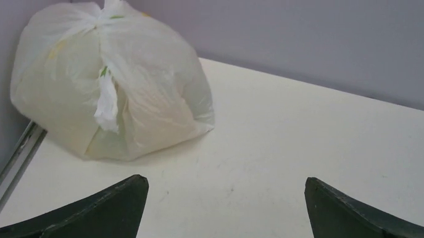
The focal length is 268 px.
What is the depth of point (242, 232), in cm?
38.0
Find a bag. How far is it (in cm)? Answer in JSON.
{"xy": [106, 81], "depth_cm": 30.3}
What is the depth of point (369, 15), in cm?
46.0
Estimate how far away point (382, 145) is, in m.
0.532
